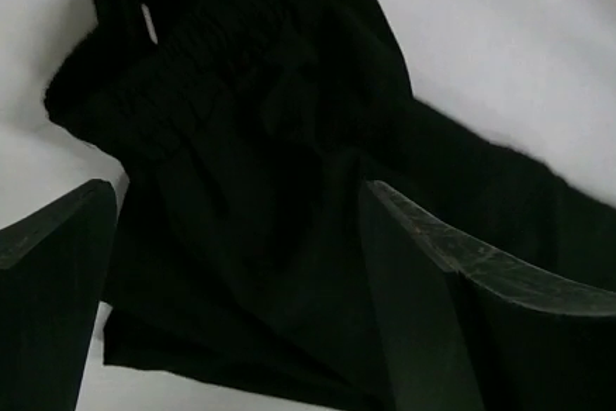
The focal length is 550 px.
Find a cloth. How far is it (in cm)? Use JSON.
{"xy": [248, 125], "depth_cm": 28.6}
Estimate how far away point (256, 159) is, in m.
0.293
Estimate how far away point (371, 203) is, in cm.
13.2
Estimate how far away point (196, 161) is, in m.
0.271
